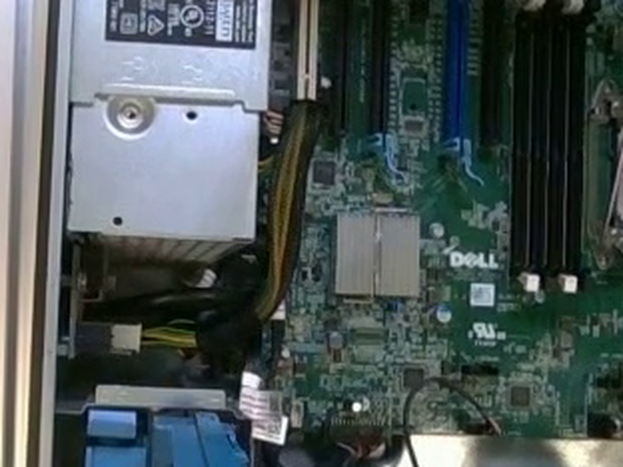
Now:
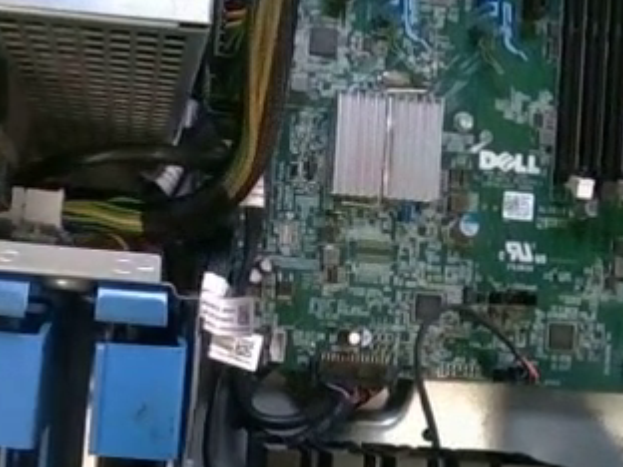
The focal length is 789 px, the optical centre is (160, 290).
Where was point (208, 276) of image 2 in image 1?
[246, 375]
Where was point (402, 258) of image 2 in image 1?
[392, 340]
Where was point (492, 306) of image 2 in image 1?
[464, 375]
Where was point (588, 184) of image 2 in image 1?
[534, 279]
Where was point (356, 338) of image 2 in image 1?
[358, 406]
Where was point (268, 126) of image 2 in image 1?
[288, 267]
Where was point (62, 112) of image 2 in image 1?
[132, 256]
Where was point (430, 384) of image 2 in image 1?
[417, 438]
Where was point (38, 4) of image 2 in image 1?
[139, 231]
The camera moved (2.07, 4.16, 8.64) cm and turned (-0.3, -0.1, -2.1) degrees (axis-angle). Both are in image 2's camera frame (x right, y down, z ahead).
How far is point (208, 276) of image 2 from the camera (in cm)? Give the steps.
Match in image 1: (246, 375)
Lens distortion: small
Corrected for the turn = (246, 375) rotated by (0.3, 0.1, 2.1) degrees = (244, 374)
Disparity in y = 374 - 276 = 98 px
Pixels from centre = 374 - 290 = 84 px
Depth = (focal length * move down - pixels from centre * move ahead) / disparity = (789 * 4.16 - 84 * 8.64) / 98 = (3282.24 - 725.76) / 98 = 2556.48 / 98 = 26.1 cm
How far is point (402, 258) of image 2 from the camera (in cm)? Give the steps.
Match in image 1: (392, 340)
Lens distortion: small
Corrected for the turn = (392, 340) rotated by (0.3, 0.1, 2.1) degrees = (392, 344)
Disparity in y = 344 - 258 = 86 px
Pixels from centre = 344 - 290 = 54 px
Depth = (focal length * move down - pixels from centre * move ahead) / disparity = (789 * 4.16 - 54 * 8.64) / 86 = (3282.24 - 466.56) / 86 = 2815.68 / 86 = 32.7 cm
